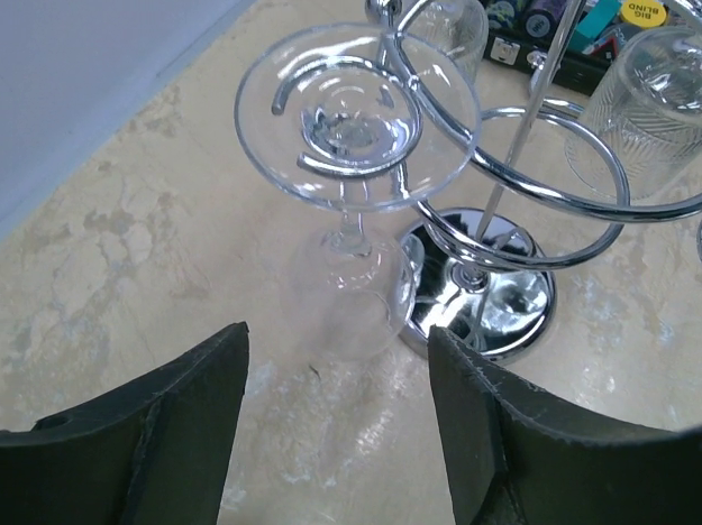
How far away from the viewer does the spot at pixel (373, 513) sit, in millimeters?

304

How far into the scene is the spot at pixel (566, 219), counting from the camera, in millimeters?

410

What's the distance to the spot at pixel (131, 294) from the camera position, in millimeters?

383

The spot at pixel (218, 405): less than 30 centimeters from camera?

yes

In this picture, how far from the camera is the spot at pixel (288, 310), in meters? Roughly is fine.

0.37

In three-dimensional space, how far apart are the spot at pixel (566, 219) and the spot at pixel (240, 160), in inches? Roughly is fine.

13

